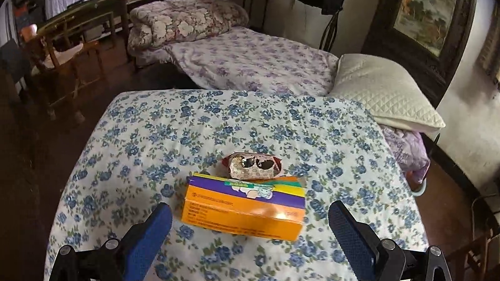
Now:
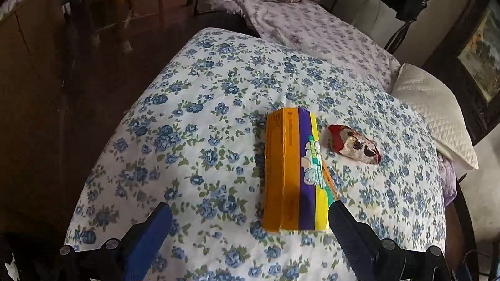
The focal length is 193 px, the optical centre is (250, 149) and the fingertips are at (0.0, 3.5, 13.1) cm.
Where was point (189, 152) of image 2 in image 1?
[104, 215]
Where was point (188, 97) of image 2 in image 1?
[101, 168]
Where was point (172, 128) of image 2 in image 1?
[92, 197]
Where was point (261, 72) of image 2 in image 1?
[158, 126]
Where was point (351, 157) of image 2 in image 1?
[250, 178]
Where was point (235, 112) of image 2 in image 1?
[134, 172]
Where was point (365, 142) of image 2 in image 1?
[255, 156]
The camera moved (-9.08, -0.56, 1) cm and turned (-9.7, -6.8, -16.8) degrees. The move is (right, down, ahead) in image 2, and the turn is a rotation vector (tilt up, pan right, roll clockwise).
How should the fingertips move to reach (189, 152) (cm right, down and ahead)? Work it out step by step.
In image 1: (104, 215)
Lens distortion: too large to triangulate
Depth ≈ 16.7 cm
Right of the camera = (x − centre x) × depth ÷ focal length = (189 − 250) × 16.7 ÷ 193 = -5.3 cm
Down from the camera = (y − centre y) × depth ÷ focal length = (152 − 149) × 16.7 ÷ 193 = 0.3 cm
Offset = (right, down, depth) − fingertips = (-5.3, 0.3, 16.7) − (0.0, 3.5, 13.1) = (-5.3, -3.2, 3.6) cm
Is that point where the fingertips would close? no
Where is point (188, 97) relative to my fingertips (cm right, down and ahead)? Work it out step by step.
In image 1: (101, 168)
Lens distortion: too large to triangulate
Depth ≈ 19.6 cm
Right of the camera ≈ -6.6 cm
Down from the camera ≈ -5.6 cm
Offset = (right, down, depth) − fingertips = (-6.6, -5.6, 19.6) − (0.0, 3.5, 13.1) = (-6.6, -9.1, 6.5) cm
Is that point where the fingertips would close? no
